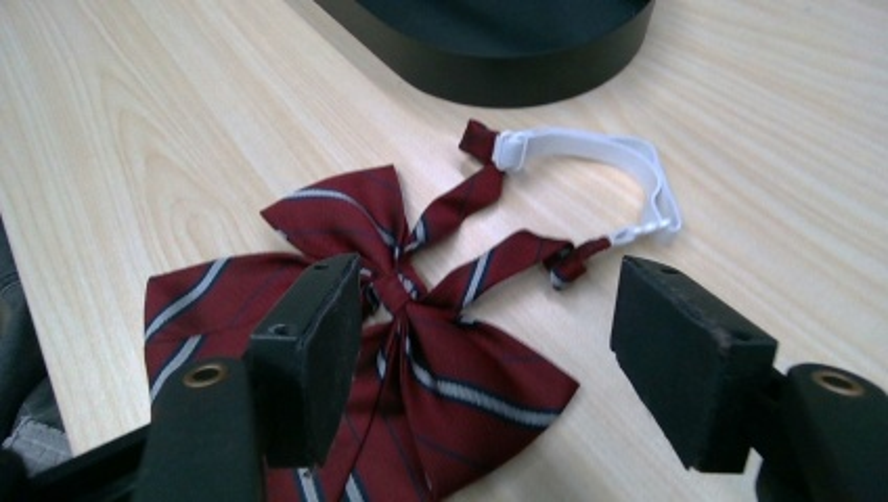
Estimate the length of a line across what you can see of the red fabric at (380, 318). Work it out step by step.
True size ≈ 12.2 cm
Endpoints: (303, 191), (476, 475)
Apparent size = √((476 − 303)² + (475 − 191)²) = 333 px
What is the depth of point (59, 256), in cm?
19.8
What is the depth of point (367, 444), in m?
0.144
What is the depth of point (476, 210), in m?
0.191
